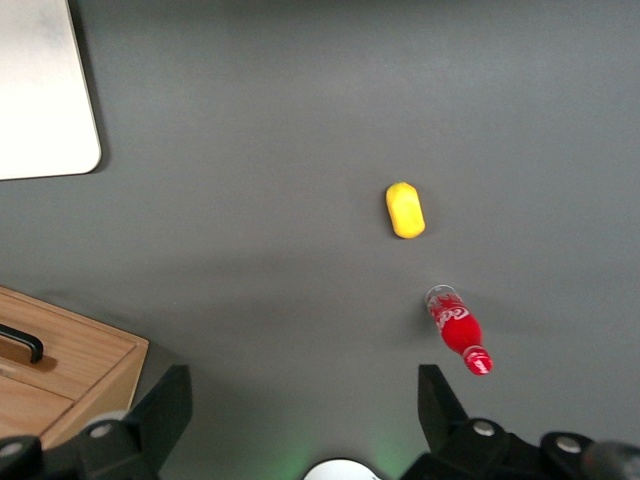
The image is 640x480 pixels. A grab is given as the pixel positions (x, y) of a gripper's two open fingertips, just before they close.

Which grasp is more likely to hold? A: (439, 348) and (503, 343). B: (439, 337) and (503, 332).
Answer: A

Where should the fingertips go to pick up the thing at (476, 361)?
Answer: [[448, 350], [494, 343]]

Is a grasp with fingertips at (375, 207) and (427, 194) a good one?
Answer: Yes

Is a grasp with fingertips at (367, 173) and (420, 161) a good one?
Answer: No

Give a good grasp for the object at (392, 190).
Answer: [[382, 215], [424, 202]]

